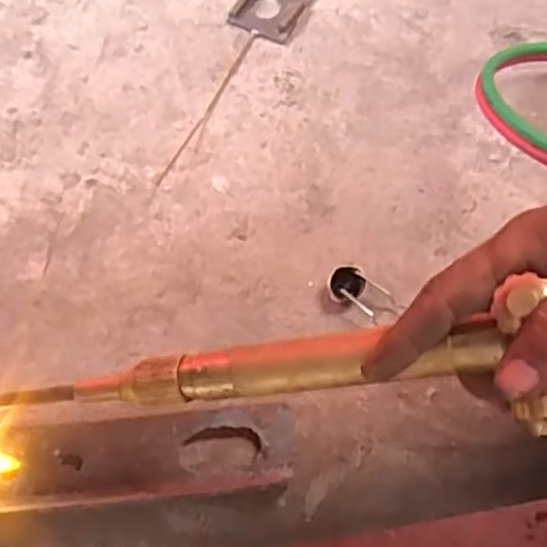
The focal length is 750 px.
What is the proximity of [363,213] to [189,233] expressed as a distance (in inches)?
7.54

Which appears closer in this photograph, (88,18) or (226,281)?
(226,281)

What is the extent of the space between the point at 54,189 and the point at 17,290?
0.13m

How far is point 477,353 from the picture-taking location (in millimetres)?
322

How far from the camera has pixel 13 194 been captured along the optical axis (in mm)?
840

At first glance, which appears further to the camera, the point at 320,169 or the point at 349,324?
the point at 320,169

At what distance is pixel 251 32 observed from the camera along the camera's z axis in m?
0.95

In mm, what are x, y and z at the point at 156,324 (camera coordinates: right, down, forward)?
(-118, 52, 763)

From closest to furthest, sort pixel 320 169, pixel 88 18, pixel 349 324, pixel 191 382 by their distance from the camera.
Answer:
pixel 191 382 → pixel 349 324 → pixel 320 169 → pixel 88 18

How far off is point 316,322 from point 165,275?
0.545 ft

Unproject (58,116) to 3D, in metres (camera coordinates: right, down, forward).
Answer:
(-0.254, -0.186, 0.895)

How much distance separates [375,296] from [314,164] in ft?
0.60

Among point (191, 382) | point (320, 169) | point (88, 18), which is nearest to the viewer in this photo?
point (191, 382)

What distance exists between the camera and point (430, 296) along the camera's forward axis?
1.023 ft

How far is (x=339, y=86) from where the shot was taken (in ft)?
3.03

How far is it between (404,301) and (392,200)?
132mm

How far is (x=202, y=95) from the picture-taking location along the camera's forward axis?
90.8 centimetres

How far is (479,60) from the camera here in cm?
93.9

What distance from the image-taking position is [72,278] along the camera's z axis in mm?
790

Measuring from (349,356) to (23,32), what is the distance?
785mm

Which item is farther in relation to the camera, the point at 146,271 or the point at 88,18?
the point at 88,18

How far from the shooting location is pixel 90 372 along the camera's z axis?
733 mm

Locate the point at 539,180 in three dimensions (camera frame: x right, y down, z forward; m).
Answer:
(0.298, -0.104, 0.845)
